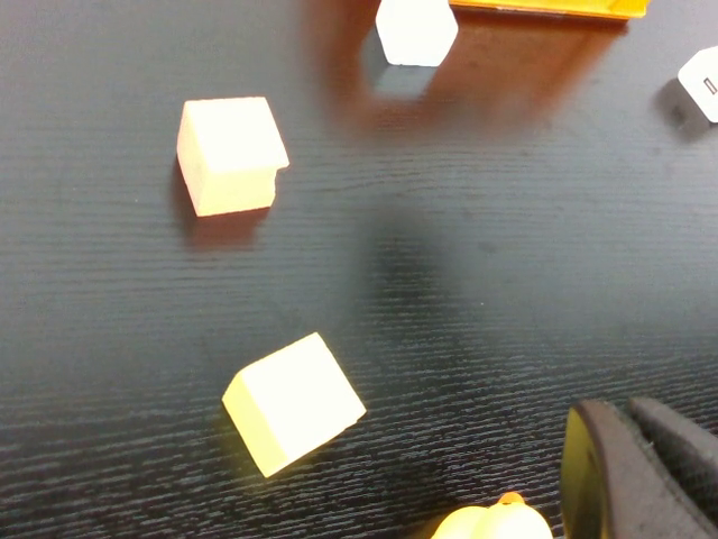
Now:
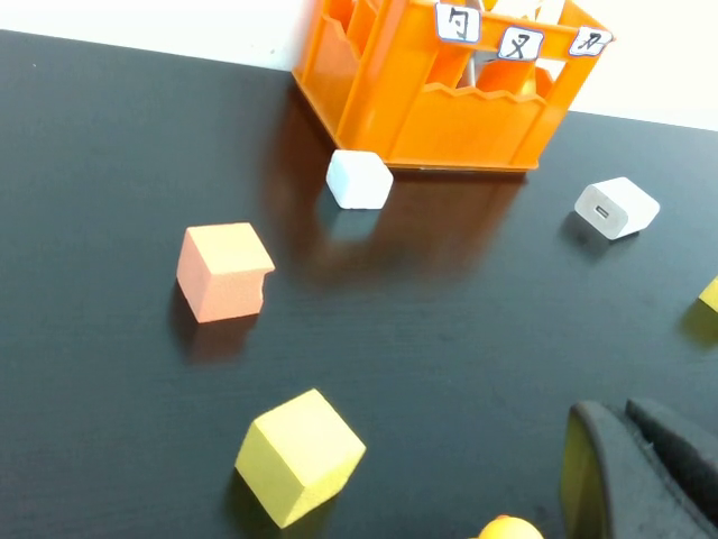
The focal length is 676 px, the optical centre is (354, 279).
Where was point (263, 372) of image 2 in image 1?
[267, 283]
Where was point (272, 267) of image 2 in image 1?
[285, 163]
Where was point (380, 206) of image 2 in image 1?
[438, 63]
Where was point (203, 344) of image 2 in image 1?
[201, 243]
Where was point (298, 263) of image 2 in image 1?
[327, 139]
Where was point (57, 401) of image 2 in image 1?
[25, 311]
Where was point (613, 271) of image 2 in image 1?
[706, 163]
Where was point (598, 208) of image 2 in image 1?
[706, 80]
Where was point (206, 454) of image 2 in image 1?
[191, 384]
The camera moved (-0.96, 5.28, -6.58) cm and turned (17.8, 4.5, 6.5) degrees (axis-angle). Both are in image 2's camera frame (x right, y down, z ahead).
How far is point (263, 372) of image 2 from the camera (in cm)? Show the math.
Match in image 1: (267, 283)
Lens distortion: small
With the camera's turn undone = (267, 283) rotated by (-17.8, -4.5, -6.5) degrees = (219, 516)
Shift in y = 516 - 372 = 144 px
Pixels from centre = 516 - 279 = 237 px
Depth = (focal length * move down - pixels from centre * move ahead) / shift = (676 * 5.28 - 237 * (-6.58)) / 144 = (3569.28 - (-1559.46)) / 144 = 5128.74 / 144 = 35.6 cm
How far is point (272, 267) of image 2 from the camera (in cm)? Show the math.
Match in image 1: (285, 163)
Lens distortion: small
With the camera's turn undone = (285, 163) rotated by (-17.8, -4.5, -6.5) degrees = (230, 386)
Shift in y = 386 - 267 = 119 px
Pixels from centre = 386 - 279 = 107 px
Depth = (focal length * move down - pixels from centre * move ahead) / shift = (676 * 5.28 - 107 * (-6.58)) / 119 = (3569.28 - (-704.06)) / 119 = 4273.34 / 119 = 35.9 cm
